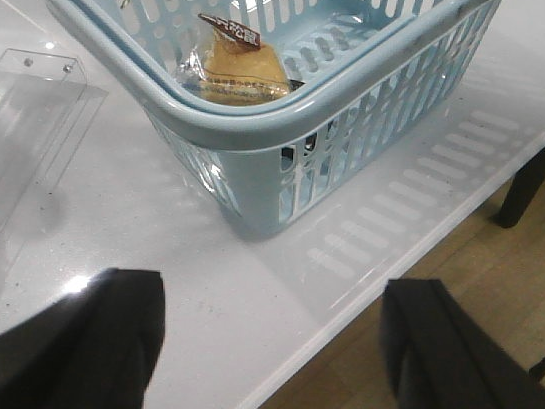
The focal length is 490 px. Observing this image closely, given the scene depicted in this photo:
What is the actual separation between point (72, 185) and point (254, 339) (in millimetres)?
220

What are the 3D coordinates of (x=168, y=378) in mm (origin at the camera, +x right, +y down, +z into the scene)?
(-74, 124, 356)

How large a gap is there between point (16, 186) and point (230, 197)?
21.7 centimetres

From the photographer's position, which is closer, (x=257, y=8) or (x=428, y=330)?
(x=428, y=330)

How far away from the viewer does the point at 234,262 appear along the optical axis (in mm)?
399

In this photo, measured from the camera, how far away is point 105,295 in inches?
3.96

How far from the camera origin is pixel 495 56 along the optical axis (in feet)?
1.628

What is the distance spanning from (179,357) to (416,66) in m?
0.269

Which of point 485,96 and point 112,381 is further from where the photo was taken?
point 485,96

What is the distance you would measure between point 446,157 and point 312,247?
0.491 feet

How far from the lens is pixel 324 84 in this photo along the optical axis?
0.801 feet

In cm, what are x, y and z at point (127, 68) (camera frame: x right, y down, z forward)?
(-7.6, -7.1, 25.6)

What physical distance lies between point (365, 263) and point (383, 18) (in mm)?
266

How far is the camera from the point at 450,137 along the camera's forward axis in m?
0.449

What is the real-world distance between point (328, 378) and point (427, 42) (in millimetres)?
939

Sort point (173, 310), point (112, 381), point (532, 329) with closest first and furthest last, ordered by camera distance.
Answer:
point (112, 381) < point (173, 310) < point (532, 329)

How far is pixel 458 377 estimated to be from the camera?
80mm

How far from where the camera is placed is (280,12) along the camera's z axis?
1.599 ft

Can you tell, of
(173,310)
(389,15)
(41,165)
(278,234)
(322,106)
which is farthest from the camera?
(389,15)

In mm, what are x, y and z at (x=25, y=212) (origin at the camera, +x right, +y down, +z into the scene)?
(-216, 7, 435)

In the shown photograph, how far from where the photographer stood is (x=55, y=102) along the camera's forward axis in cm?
50.0

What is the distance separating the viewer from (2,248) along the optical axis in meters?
0.419

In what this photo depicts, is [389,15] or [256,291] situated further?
[389,15]
